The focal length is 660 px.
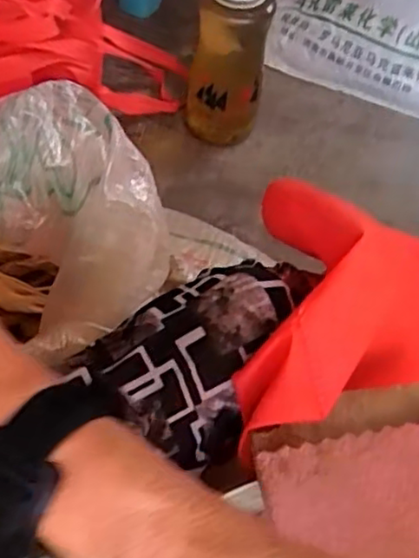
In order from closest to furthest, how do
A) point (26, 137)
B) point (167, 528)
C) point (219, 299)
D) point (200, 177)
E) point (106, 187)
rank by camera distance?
point (167, 528) < point (219, 299) < point (26, 137) < point (106, 187) < point (200, 177)

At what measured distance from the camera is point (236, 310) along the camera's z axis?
0.413 metres

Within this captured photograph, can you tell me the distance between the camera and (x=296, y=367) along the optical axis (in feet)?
1.233

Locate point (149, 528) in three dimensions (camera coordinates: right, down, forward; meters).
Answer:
(-0.018, 0.074, 0.193)

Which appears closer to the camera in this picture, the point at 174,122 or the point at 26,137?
the point at 26,137

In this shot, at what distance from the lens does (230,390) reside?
414 millimetres

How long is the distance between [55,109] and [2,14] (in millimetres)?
399

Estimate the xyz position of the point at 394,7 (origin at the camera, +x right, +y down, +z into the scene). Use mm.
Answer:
(271, -401, 1007)

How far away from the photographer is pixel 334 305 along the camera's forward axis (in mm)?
382

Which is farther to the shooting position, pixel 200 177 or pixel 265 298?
pixel 200 177

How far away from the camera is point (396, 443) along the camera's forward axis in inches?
15.18

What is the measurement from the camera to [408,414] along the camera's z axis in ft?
1.310

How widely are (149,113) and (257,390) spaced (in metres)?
0.670

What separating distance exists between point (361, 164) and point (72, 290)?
55.8 cm

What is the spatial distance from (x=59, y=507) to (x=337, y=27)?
0.982 meters

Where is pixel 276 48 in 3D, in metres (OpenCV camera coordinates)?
(0.104, -0.366, 1.069)

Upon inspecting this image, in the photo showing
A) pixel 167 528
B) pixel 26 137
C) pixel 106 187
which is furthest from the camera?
pixel 106 187

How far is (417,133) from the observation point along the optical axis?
1057 mm

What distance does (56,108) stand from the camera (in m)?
0.485

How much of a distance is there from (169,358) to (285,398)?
0.075 m

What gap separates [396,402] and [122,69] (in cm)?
77.1

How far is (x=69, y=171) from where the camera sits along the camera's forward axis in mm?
481

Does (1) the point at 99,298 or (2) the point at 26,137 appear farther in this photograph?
(1) the point at 99,298
